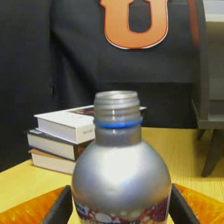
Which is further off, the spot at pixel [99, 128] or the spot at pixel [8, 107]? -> the spot at pixel [8, 107]
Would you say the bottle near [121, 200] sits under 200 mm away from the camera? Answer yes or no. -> yes
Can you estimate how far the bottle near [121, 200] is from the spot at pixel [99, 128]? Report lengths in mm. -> 45 mm
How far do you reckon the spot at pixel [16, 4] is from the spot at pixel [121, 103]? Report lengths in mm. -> 812 mm
